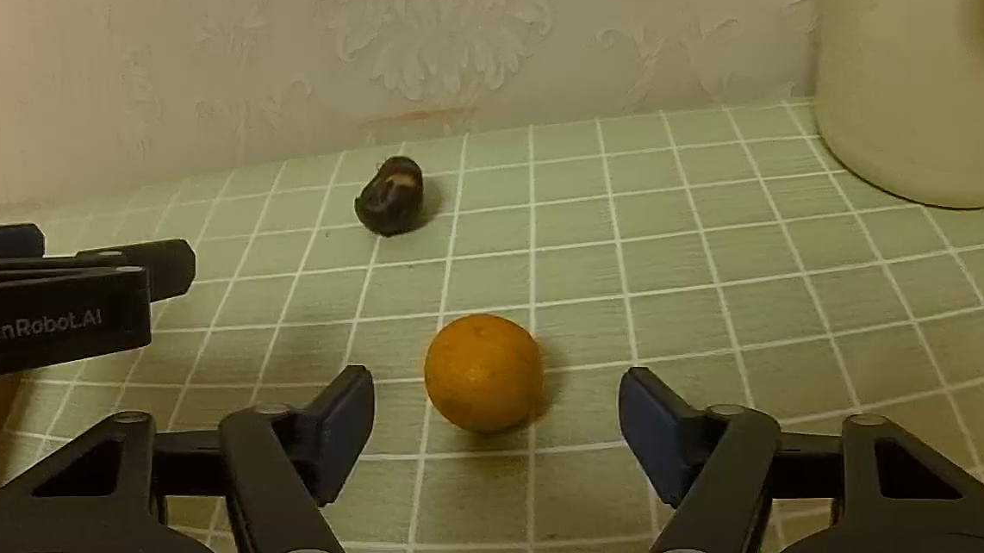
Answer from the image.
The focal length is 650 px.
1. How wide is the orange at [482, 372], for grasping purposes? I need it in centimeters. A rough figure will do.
4
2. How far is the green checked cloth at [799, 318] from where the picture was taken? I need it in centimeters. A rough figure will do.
23
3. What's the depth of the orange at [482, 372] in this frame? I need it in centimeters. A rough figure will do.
20
